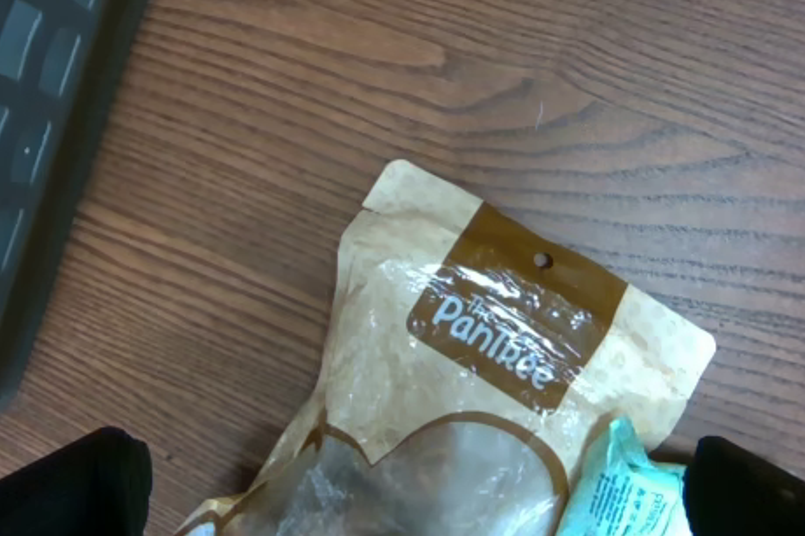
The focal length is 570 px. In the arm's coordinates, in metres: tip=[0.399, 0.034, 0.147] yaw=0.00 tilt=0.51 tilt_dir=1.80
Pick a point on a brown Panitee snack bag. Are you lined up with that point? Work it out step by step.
Brown Panitee snack bag: pixel (497, 347)
Going straight down, the gripper lands at: (451, 360)
Offset right in the picture ≈ 0.018 m
Offset up in the picture ≈ 0.005 m
Picture right, in the arm's axes = (cos(yaw), sin(yaw)) = (cos(0.00), sin(0.00)) = (1.000, 0.000)
Picture up, in the arm's axes = (-sin(yaw), cos(yaw)) = (0.000, 1.000)
Move = offset right × picture right + offset up × picture up = 0.018 × (1.000, 0.000) + 0.005 × (0.000, 1.000) = (0.018, 0.005) m
Target = tip + move = (0.399, 0.034) + (0.018, 0.005) = (0.417, 0.039) m
Length of the move = √(0.018² + 0.005²) = 0.019 m
Lined up (within 0.02 m)? 0.019 < 0.02, so yes
